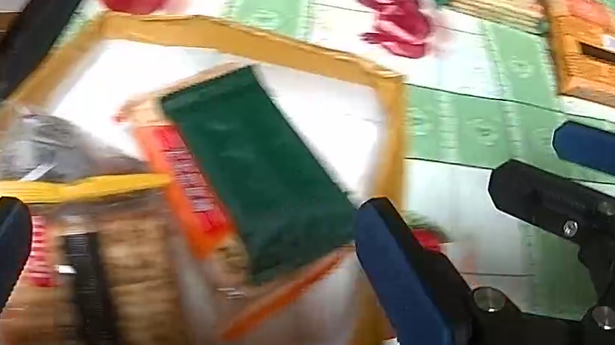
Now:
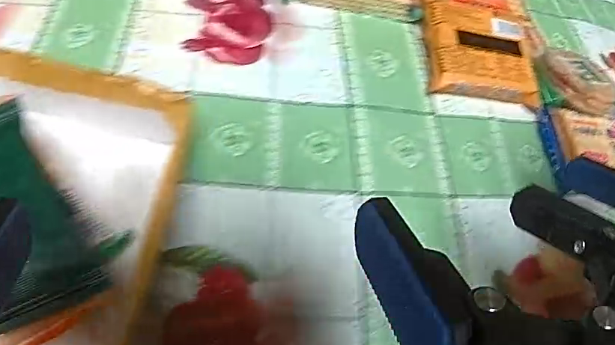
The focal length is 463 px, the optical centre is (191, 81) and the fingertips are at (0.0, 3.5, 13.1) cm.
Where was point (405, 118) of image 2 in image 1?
[543, 114]
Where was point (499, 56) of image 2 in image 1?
[610, 67]
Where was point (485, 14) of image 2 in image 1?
[597, 30]
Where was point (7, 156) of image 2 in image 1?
[257, 116]
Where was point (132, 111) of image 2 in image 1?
[348, 86]
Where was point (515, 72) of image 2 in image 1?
out of view
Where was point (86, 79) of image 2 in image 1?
[310, 54]
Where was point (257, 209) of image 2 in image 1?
[441, 181]
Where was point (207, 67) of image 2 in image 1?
[385, 58]
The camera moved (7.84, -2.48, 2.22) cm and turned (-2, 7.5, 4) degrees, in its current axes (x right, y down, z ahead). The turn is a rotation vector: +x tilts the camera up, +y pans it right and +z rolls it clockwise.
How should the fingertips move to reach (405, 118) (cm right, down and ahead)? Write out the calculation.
Same point in image 1: (543, 114)
Lens distortion: too large to triangulate
Depth ≈ 25.5 cm
Right of the camera ≈ 12.8 cm
Down from the camera ≈ 2.2 cm
From the fingertips = (right, down, depth) − fingertips = (12.8, 2.2, 25.5) − (0.0, 3.5, 13.1) = (12.8, -1.3, 12.4) cm
Between the fingers? no
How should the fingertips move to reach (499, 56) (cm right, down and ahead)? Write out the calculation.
Same point in image 1: (610, 67)
Lens distortion: too large to triangulate
Depth ≈ 26.1 cm
Right of the camera ≈ 20.7 cm
Down from the camera ≈ -1.7 cm
From the fingertips = (right, down, depth) − fingertips = (20.7, -1.7, 26.1) − (0.0, 3.5, 13.1) = (20.7, -5.2, 13.0) cm
Between the fingers? no
